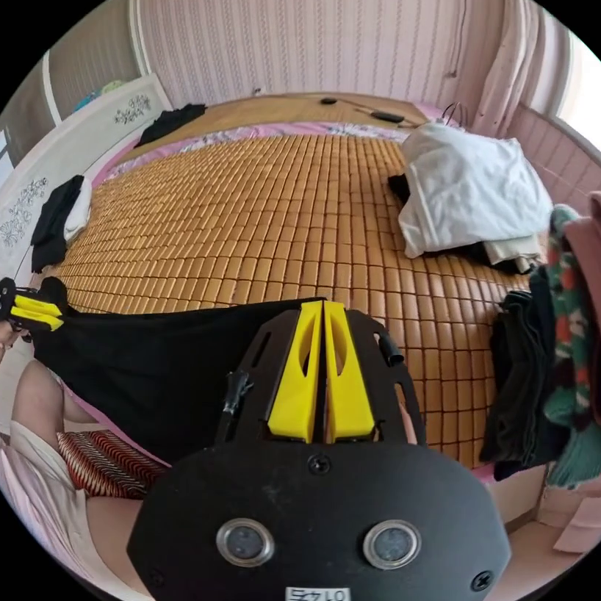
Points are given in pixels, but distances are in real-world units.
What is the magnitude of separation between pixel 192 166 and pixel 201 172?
0.316 feet

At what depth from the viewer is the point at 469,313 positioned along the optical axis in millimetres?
261

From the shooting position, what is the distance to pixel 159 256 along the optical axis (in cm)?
39.3

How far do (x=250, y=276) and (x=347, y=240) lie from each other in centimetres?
18.0

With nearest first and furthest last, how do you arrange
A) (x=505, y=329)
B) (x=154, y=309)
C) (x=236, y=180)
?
(x=505, y=329) → (x=154, y=309) → (x=236, y=180)

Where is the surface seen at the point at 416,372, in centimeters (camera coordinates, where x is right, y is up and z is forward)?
(15.4, -9.6, 23.7)

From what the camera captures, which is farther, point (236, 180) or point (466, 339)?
point (236, 180)

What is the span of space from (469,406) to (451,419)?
3.6 centimetres

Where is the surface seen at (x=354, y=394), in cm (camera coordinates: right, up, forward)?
(1.8, -3.3, 6.6)

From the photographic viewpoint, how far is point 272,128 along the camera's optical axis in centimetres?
67.7

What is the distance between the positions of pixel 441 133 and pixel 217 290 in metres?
0.494

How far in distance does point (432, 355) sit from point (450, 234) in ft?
0.639

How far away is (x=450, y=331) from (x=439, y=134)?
355 mm

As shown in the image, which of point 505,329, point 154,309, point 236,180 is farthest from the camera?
point 236,180

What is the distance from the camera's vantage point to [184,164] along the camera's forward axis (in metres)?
0.618

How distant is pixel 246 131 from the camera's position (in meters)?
0.696

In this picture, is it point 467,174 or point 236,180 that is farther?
point 236,180

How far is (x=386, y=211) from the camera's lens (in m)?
0.384

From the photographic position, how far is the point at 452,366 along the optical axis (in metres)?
0.231

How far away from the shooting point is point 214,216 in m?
0.429

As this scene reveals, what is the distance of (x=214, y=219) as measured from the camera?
42.5 centimetres

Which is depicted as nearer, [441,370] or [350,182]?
[441,370]

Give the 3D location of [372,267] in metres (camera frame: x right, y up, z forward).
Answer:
(0.117, 0.055, 0.320)
